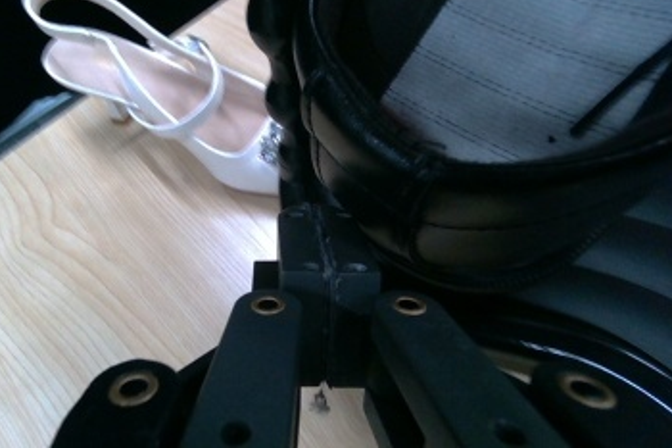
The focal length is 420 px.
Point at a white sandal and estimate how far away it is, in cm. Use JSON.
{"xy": [208, 108], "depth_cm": 24.9}
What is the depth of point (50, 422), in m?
0.236
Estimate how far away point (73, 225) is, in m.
0.297
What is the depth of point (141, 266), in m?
0.275
